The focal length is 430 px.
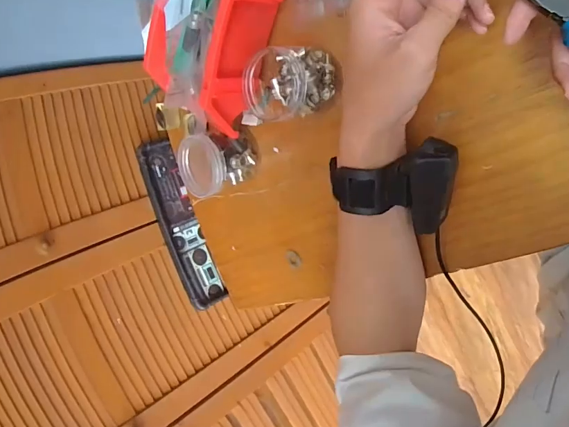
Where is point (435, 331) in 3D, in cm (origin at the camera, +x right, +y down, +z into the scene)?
(45.2, 37.8, 124.5)

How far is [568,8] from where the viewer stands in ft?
0.603

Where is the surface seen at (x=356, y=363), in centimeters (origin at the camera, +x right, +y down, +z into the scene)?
(5.6, 13.3, 36.1)

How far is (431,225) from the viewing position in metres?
0.319

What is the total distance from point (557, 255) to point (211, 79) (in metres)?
0.414

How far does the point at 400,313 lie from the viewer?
350 millimetres

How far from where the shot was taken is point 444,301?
120.0 centimetres

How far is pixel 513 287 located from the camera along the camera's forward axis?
1.087 m

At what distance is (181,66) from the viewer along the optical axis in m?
0.369

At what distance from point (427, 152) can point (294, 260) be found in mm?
234

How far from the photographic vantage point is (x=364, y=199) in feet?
0.995

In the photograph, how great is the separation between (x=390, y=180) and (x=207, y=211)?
318 mm

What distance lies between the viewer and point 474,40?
0.946 feet

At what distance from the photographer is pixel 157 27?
1.357 ft

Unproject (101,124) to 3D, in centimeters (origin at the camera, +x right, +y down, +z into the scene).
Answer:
(-45.3, -19.0, 94.5)

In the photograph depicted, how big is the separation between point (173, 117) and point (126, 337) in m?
0.528
